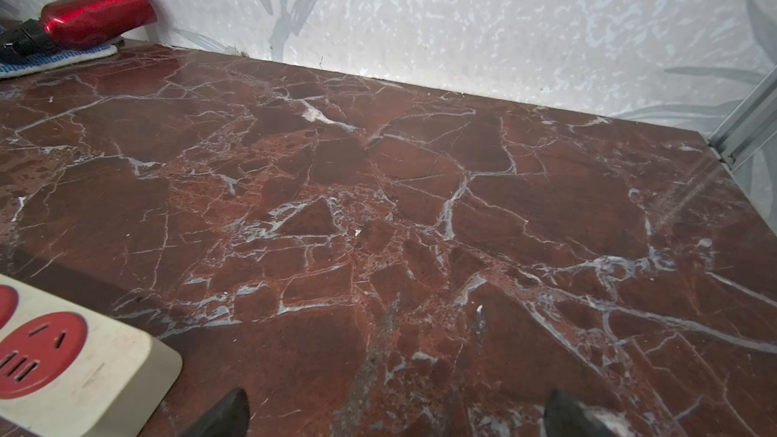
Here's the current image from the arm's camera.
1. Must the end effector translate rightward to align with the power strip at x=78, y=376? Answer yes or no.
no
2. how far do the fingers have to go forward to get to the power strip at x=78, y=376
2.8 centimetres
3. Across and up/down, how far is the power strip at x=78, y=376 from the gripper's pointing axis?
left: 14.4 centimetres, down: 2.5 centimetres
